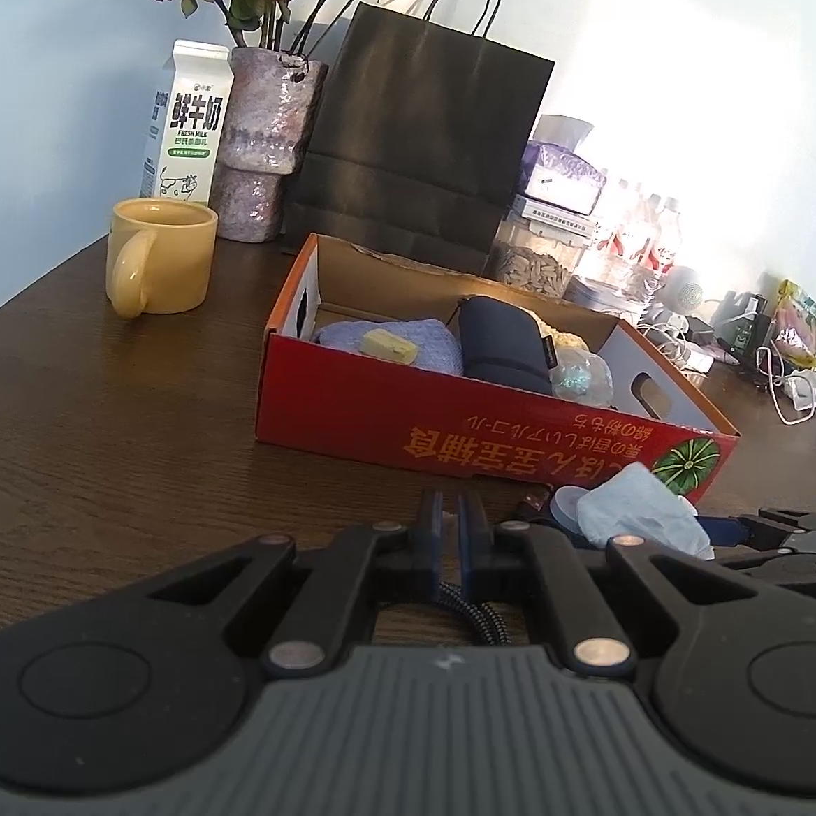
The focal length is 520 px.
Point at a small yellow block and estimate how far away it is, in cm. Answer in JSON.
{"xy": [378, 341], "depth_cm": 32.6}
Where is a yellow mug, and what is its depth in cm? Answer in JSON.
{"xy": [161, 240], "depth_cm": 34.7}
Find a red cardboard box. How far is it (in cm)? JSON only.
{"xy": [323, 401], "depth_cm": 27.8}
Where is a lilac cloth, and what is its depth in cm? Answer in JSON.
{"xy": [440, 353], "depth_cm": 35.6}
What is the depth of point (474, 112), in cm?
57.5
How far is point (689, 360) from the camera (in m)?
0.720
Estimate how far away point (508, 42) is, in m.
0.628
